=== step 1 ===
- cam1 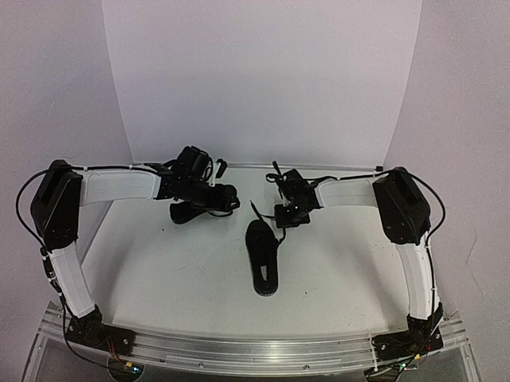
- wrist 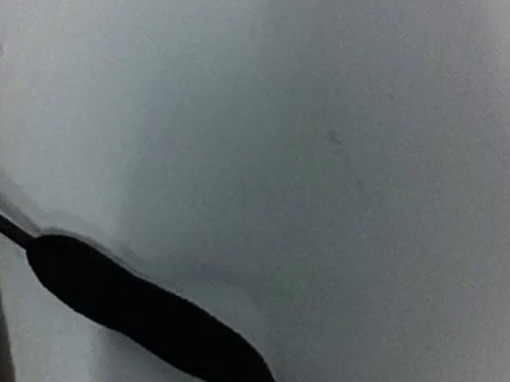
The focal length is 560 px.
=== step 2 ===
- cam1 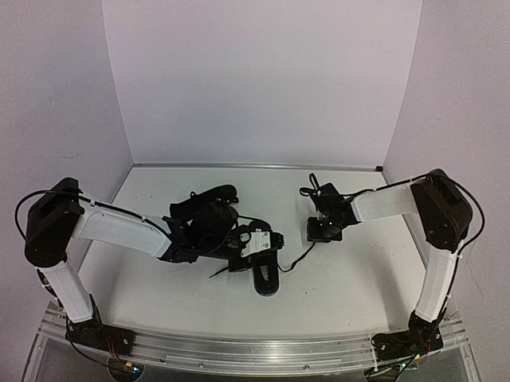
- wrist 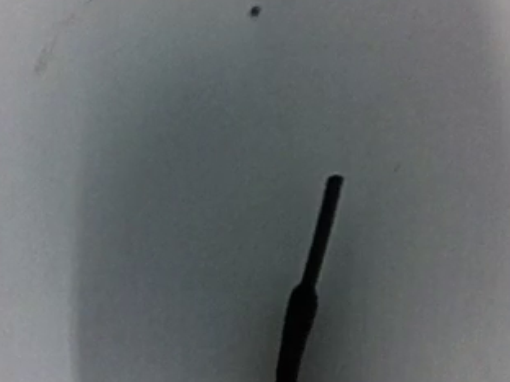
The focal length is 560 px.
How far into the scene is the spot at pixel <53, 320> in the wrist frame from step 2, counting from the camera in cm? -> 10.3 cm.
